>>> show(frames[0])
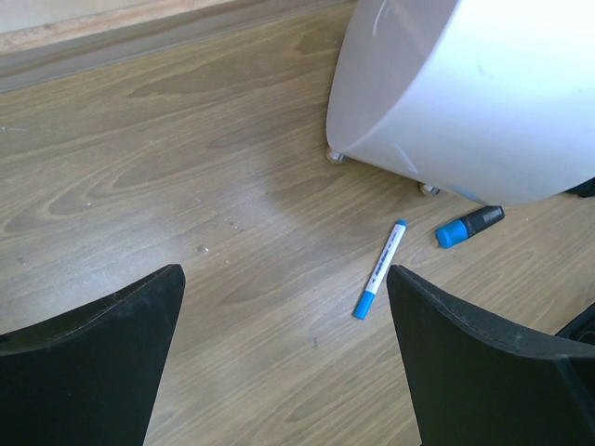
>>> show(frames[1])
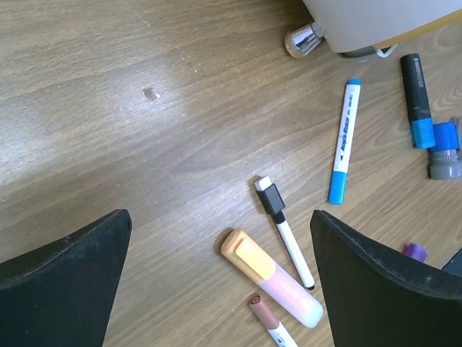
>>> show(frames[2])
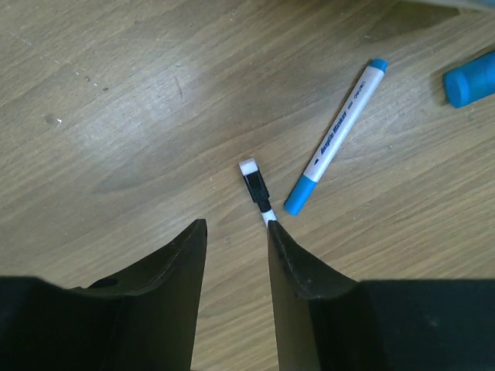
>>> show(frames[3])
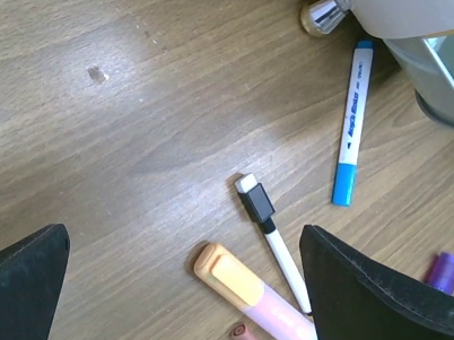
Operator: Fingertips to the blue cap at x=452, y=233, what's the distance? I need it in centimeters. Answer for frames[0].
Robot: 33.9cm
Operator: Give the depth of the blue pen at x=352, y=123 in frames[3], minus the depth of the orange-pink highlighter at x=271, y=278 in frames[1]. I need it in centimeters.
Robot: 5.0cm
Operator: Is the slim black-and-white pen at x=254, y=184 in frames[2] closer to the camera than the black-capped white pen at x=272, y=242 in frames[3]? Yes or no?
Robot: yes
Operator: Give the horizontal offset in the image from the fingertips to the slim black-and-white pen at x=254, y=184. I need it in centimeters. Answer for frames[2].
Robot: 1.0cm right
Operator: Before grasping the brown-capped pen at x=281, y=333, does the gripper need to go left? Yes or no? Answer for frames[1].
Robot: no
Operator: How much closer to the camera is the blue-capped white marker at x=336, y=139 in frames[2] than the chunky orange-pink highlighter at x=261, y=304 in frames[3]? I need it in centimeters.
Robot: 6.3cm
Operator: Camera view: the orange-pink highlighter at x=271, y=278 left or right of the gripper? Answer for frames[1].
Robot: right
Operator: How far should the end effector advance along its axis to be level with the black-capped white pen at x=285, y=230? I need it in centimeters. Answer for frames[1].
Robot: 6.7cm
